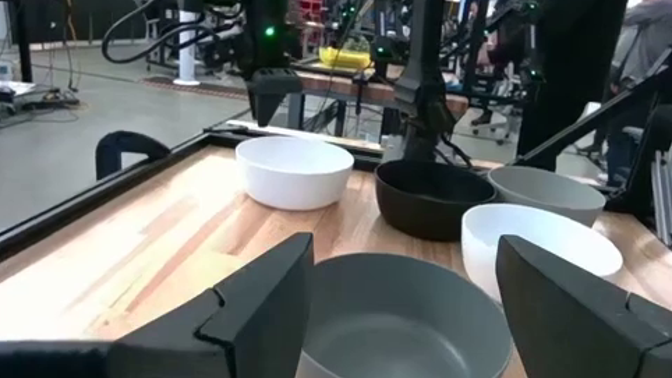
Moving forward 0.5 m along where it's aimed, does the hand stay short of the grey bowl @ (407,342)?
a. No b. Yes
a
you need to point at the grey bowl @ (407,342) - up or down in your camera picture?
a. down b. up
a
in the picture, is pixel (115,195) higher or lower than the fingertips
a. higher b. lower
a
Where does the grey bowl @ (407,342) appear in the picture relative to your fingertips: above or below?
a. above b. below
b
